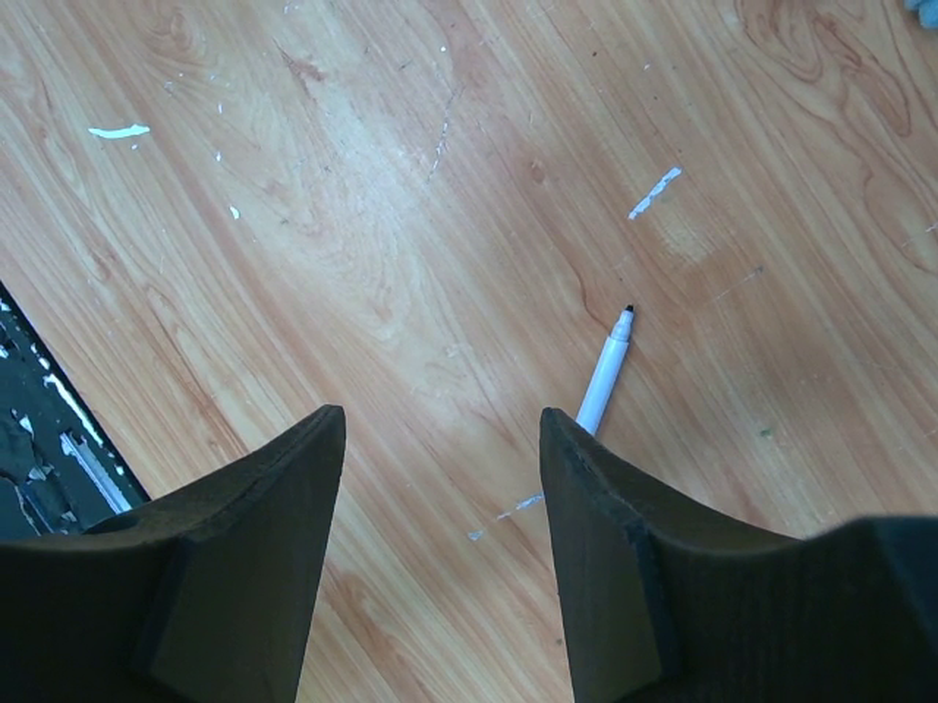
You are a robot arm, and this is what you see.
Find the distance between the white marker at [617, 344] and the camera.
23.2 cm
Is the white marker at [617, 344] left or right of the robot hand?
right
